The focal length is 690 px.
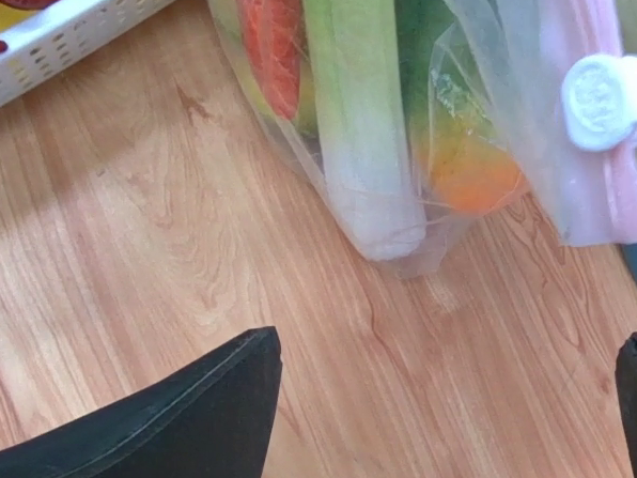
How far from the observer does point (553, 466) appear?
15.08 inches

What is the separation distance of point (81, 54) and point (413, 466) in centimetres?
27.7

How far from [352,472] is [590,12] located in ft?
1.005

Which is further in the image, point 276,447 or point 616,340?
point 616,340

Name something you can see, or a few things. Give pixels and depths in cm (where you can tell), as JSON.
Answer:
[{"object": "orange", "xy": [471, 178]}, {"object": "green-and-white leek", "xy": [350, 65]}, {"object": "white slider", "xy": [610, 99], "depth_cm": 11.1}]

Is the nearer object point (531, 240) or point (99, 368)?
point (99, 368)

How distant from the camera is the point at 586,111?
11.4 cm

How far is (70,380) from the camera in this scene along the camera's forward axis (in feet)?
1.196

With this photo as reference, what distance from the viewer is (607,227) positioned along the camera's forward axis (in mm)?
121

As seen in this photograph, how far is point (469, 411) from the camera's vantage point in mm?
385

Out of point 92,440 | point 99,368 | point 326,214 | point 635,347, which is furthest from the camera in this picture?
point 326,214

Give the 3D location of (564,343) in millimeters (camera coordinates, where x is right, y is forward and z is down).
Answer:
(151, 402, 64)

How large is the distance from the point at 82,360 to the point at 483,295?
21.9 centimetres

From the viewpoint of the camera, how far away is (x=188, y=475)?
0.340 feet

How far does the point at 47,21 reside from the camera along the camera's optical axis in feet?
1.028

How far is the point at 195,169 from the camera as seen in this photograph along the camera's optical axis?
1.307 ft

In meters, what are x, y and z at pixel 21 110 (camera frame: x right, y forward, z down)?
(-0.150, 0.394, -0.066)

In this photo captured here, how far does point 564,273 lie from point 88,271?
272 mm
